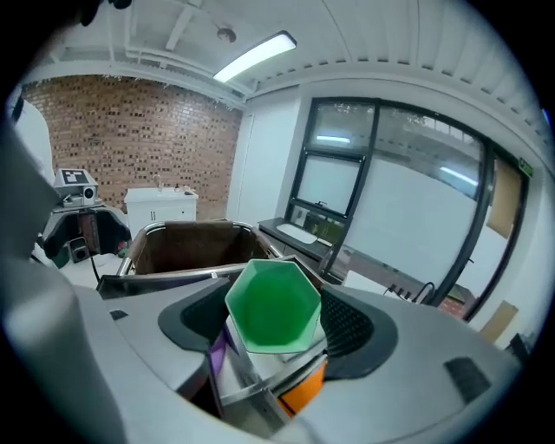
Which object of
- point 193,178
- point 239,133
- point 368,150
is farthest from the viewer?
point 239,133

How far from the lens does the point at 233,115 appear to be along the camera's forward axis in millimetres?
2175

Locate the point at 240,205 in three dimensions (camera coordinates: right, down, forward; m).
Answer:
(-0.702, -0.271, 2.579)

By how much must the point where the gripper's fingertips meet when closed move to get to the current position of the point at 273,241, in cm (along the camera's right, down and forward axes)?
(-1.3, 19.9, 130.7)

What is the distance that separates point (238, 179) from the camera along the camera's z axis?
2.562 m

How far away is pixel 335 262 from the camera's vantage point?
187.4 cm

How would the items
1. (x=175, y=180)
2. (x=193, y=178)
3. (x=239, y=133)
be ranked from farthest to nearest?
(x=239, y=133)
(x=193, y=178)
(x=175, y=180)

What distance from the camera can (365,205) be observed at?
1.526 m

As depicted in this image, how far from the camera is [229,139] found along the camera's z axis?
234.4 centimetres

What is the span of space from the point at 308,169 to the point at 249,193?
1.131 metres

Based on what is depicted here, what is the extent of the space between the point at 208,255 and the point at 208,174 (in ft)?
7.513

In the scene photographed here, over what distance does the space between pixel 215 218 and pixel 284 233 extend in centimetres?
202.6

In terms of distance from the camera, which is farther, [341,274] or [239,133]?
[239,133]

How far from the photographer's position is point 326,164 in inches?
69.32

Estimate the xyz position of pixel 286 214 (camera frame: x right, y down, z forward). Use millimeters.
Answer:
(192, -67, 2239)

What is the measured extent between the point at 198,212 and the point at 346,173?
2725mm

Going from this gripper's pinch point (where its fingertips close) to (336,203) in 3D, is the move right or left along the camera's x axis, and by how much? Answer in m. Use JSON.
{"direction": "right", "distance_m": 0.869}

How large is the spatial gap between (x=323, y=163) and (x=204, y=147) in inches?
81.82

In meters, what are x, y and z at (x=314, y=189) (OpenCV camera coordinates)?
(0.598, -0.446, 1.937)

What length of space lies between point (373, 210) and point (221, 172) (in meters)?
2.745

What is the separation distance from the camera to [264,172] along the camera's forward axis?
6.821 feet

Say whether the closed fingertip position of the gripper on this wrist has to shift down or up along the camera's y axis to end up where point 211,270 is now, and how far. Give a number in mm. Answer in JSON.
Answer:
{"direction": "down", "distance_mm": 56}

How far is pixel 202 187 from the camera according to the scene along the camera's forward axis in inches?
91.83

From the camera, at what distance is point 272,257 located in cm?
43.8

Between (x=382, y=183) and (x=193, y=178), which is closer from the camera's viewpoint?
(x=382, y=183)

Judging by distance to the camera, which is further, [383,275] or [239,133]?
[239,133]

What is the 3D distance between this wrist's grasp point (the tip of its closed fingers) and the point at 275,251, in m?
0.338
